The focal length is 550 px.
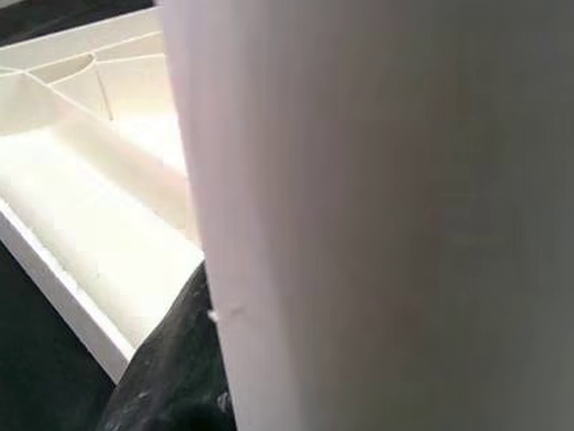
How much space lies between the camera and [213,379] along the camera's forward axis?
0.065 meters

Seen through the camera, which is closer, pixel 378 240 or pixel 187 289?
pixel 378 240

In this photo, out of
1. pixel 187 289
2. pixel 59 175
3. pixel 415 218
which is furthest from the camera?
pixel 59 175

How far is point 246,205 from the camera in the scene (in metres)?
0.064

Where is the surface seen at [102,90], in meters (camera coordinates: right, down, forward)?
(-0.102, -0.070, 0.312)

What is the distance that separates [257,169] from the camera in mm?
61

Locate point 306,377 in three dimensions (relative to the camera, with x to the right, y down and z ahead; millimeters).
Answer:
(2, 18, 64)

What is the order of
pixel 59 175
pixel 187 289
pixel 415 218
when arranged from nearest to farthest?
pixel 415 218 < pixel 187 289 < pixel 59 175

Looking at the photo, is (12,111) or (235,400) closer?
(235,400)

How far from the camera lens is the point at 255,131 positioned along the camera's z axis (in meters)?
0.059

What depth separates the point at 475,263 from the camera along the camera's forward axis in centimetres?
5.4

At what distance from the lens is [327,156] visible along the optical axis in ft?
0.178

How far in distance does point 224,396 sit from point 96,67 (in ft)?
0.936

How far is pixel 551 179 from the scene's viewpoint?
50 mm

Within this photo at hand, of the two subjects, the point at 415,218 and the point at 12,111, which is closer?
the point at 415,218

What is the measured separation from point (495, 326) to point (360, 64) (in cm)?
3.1

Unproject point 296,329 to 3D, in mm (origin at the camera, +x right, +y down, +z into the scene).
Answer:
(1, 13, 63)

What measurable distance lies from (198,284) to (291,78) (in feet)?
0.113

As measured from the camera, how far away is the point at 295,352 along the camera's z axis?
0.210ft

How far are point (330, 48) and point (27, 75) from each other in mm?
304

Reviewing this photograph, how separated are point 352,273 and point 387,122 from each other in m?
0.017

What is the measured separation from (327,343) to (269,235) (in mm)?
14

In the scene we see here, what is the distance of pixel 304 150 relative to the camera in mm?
56
